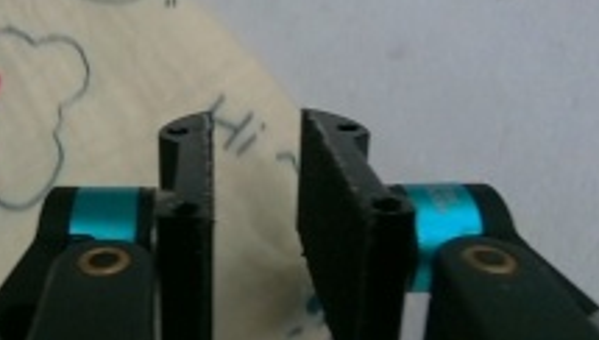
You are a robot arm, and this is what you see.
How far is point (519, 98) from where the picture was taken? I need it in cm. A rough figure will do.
Point (519, 98) sits about 14 cm away.
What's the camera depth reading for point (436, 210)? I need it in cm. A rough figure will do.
Depth: 8 cm.
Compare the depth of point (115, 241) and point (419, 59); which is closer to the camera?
The nearer one is point (115, 241).
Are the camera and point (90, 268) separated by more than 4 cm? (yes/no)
Yes.
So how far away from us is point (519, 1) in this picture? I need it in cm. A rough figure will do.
Roughly 16 cm from the viewpoint.
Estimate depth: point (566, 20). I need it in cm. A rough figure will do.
About 15 cm.
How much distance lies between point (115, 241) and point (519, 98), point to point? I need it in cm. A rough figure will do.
Best guess: 11 cm.
